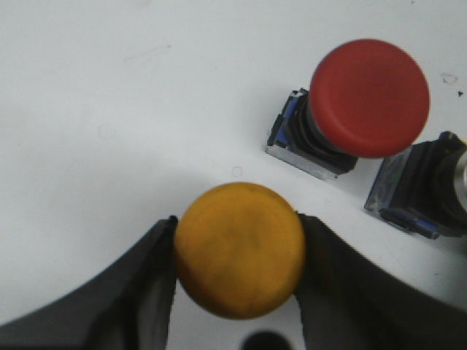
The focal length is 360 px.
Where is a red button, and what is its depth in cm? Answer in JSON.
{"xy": [370, 94], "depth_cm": 11.1}
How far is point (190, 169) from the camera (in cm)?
17.8
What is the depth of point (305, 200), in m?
0.181
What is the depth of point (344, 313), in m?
0.080
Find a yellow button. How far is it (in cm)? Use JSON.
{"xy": [241, 238], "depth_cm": 10.5}
